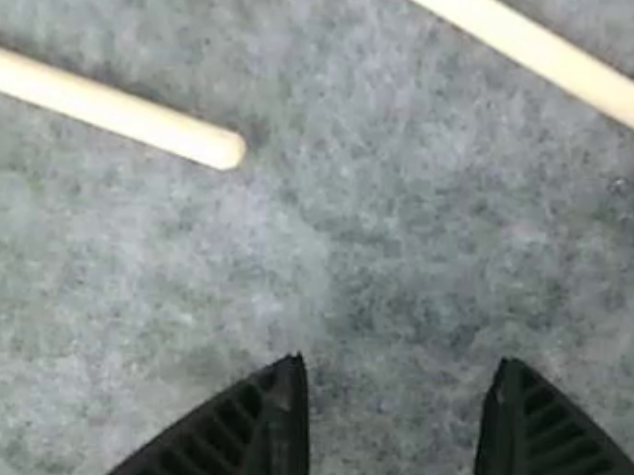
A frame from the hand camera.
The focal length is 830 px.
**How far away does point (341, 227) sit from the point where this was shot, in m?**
0.125 m.

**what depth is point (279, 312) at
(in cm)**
12.7 cm.

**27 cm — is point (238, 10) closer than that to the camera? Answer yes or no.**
Yes.

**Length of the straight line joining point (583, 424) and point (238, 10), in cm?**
7.4 cm.

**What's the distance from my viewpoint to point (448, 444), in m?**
0.132 m.

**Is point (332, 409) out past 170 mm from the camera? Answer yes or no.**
No.

